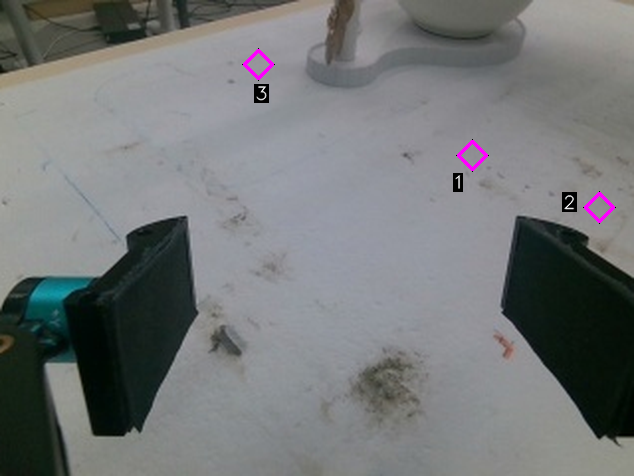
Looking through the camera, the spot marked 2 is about 25.1 cm away.
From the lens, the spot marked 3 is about 36.3 cm away.
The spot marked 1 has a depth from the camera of 28.1 cm.
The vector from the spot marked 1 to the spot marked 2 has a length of 7.9 cm.
